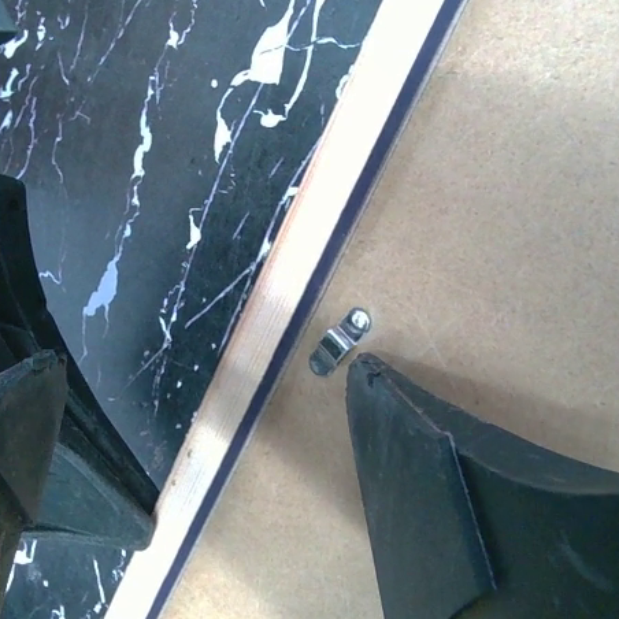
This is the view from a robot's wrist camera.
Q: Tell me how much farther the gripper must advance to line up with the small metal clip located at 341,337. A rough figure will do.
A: That'd be 0.01 m.
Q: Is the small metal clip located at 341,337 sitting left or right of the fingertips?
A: Should be right.
